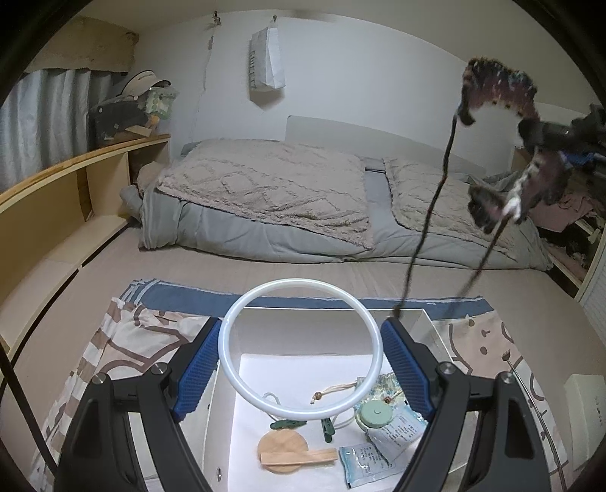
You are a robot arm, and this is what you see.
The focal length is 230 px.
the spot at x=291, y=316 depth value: 0.332 m
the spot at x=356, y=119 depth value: 0.879 m
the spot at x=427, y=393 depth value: 0.062 m
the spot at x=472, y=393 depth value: 0.055 m
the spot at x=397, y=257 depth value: 0.730 m
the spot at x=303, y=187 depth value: 0.711 m
